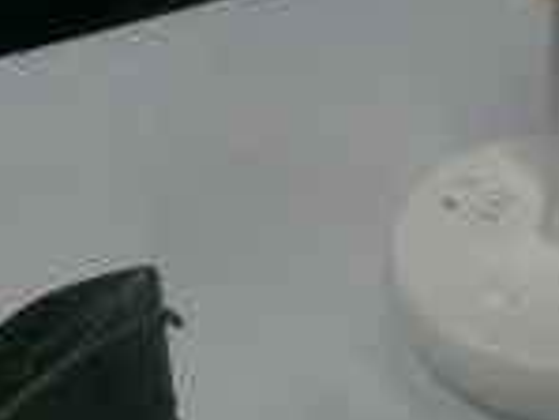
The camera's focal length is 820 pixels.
The camera sees point x=530, y=31 at a depth of 16.3 inches.
Of point x=335, y=61 and point x=320, y=275, the one in front from the camera's view is point x=320, y=275.
Looking at point x=226, y=256 and point x=290, y=125, what sits nearer the lens is point x=226, y=256.
Between point x=448, y=414 and point x=223, y=155, the greater distance from the camera belongs to point x=223, y=155.
